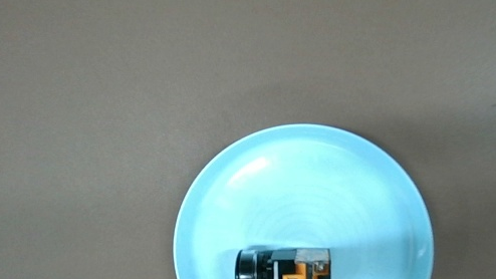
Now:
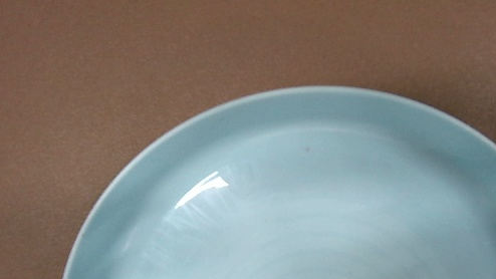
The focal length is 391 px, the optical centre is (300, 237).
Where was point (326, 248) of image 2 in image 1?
[309, 202]
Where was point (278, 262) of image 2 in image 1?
[284, 208]
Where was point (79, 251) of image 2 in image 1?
[186, 198]
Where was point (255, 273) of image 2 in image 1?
[272, 214]
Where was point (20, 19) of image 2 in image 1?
[160, 80]
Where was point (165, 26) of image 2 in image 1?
[232, 86]
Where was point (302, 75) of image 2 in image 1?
[300, 114]
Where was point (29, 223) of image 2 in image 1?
[153, 184]
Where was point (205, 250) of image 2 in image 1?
[247, 201]
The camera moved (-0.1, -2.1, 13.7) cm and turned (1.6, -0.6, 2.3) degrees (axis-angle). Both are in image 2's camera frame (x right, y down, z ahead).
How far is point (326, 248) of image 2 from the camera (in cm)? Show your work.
Match in image 1: (309, 202)
Lens distortion: small
Without the rotation = (309, 202) rotated by (-1.6, 0.6, -2.3) degrees = (312, 213)
Parallax in y = 213 - 248 = -35 px
Pixels from centre = 213 - 237 = -24 px
Depth = (focal length · move down - pixels from centre · move ahead) / parallax = (391 · (-2.1) - (-24) · 13.7) / (-35) = (-821.1 - (-328.8)) / (-35) = -492.3 / (-35) = 14.1 cm
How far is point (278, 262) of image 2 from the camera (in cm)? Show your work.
Match in image 1: (284, 208)
Lens distortion: small
Without the rotation = (284, 208) rotated by (-1.6, 0.6, -2.3) degrees = (287, 220)
Parallax in y = 220 - 262 = -42 px
Pixels from centre = 220 - 237 = -17 px
Depth = (focal length · move down - pixels from centre · move ahead) / parallax = (391 · (-2.1) - (-17) · 13.7) / (-42) = (-821.1 - (-232.9)) / (-42) = -588.2 / (-42) = 14.0 cm
